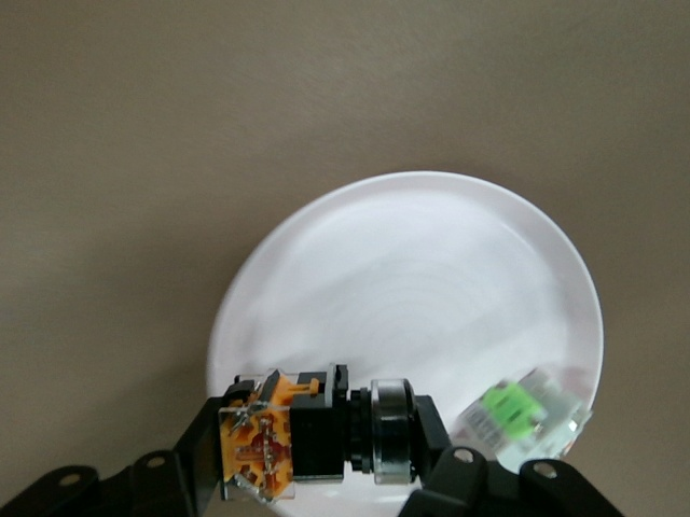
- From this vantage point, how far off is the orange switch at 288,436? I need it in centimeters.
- 13.5 centimeters.
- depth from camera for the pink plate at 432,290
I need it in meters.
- 0.201 meters.
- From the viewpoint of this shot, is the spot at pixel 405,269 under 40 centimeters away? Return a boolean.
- True
